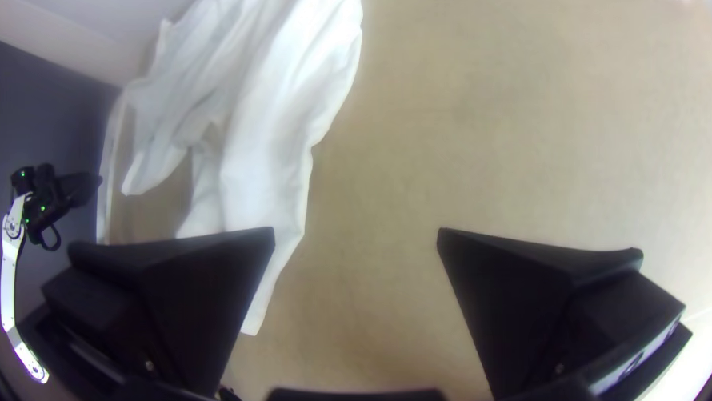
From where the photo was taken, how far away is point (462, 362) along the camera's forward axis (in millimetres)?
157

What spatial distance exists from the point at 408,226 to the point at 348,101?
109 millimetres

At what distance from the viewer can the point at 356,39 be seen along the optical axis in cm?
21.2

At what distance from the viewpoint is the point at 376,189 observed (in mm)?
196

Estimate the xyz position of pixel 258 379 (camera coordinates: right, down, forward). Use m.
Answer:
(-0.106, 0.201, 0.242)

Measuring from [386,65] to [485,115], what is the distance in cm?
8.8

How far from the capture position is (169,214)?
1.115 feet

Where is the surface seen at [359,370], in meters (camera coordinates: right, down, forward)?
(0.003, 0.139, 0.191)

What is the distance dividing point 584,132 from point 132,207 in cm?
69.6

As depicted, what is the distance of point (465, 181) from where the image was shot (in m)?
0.168

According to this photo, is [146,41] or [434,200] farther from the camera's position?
[146,41]

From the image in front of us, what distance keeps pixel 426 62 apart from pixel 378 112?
0.055 metres

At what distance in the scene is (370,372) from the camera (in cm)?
18.7

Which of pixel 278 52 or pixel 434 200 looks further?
pixel 278 52

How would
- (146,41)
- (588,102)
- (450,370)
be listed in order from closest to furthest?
(588,102) → (450,370) → (146,41)

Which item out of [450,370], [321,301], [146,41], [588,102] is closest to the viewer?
[588,102]

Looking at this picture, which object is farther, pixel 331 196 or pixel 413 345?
pixel 331 196

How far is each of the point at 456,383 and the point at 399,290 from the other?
0.286 ft

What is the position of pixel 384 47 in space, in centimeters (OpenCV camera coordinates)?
(2.4, -12.5, 20.0)

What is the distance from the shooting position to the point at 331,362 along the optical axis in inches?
7.99

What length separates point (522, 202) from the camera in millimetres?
150

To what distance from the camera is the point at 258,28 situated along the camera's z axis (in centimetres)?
25.2

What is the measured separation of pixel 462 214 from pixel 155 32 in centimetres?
115.8
